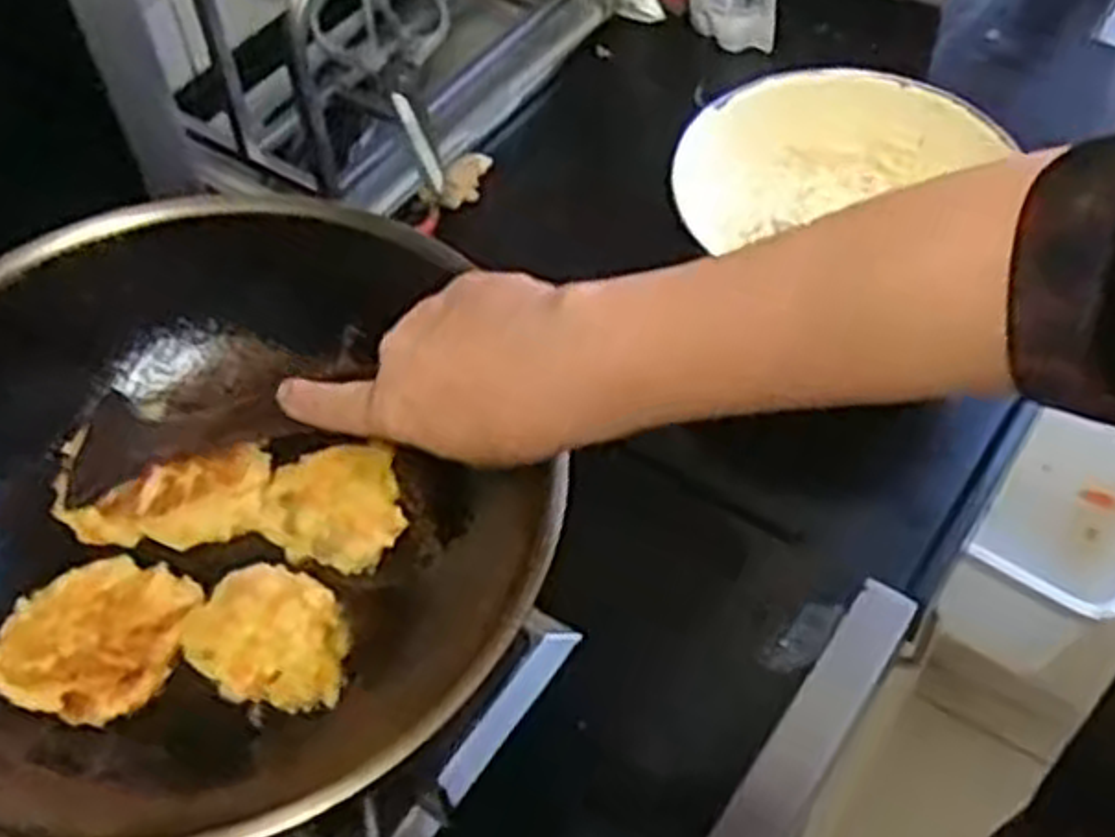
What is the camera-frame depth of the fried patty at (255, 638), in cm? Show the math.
Edge pixels: (181, 638), (351, 638)
Physical size parallel to the image plane ≈ 7.7 cm
Apparent size = 351 - 181 = 170 px
Focal length ≈ 1240 px
Distance = focal length * physical size / apparent size = 1240 * 7.7 / 170 = 56.2 cm
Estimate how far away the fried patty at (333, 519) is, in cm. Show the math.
Edge pixels: (259, 517), (408, 517)
Physical size parallel to the image plane ≈ 7.3 cm
Apparent size = 408 - 259 = 149 px
Distance = focal length * physical size / apparent size = 1240 * 7.3 / 149 = 60.8 cm
